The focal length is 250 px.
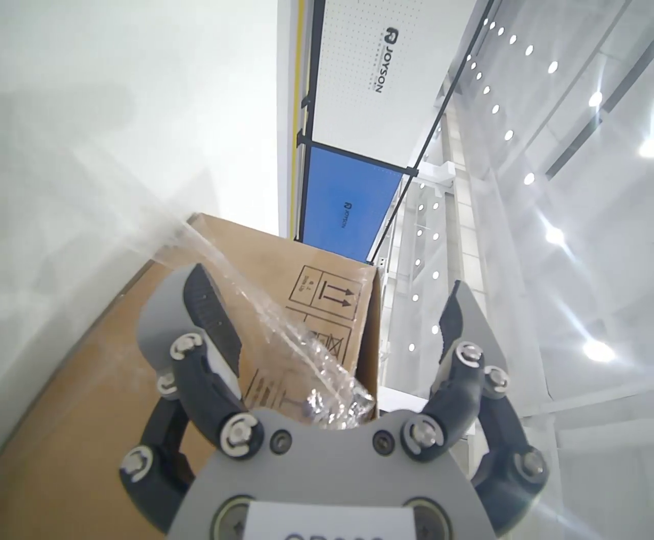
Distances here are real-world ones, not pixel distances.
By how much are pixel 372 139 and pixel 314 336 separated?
92.36 inches

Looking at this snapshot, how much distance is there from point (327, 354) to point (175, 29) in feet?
0.709

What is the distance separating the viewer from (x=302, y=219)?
3.102 metres

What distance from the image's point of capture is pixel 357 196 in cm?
262.7

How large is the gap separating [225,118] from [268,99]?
0.087 metres

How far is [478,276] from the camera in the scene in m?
6.461

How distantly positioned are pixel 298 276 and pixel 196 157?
0.412 feet

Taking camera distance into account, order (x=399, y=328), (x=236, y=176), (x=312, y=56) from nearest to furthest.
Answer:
(x=236, y=176), (x=312, y=56), (x=399, y=328)

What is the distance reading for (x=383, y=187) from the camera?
2463 mm

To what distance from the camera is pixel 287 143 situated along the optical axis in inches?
82.44

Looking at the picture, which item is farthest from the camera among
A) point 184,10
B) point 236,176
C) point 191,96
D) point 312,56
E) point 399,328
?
point 399,328

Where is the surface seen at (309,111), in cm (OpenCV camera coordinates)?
(-21.0, -139.2, 211.4)

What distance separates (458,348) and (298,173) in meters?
2.777

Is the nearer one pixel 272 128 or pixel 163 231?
pixel 163 231

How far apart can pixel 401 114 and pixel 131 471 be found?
7.760ft

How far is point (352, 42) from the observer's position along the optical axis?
166.5cm

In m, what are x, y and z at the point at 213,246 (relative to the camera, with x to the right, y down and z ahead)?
(-0.092, -0.018, 0.186)

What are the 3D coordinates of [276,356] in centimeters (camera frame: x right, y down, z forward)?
(-3.4, 5.3, 14.7)

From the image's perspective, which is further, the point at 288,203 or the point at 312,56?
the point at 288,203

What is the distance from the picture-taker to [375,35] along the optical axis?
159.7 cm

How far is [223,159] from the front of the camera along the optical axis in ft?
0.731

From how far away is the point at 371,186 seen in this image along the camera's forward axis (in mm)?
2491

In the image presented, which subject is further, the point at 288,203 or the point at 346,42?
the point at 288,203
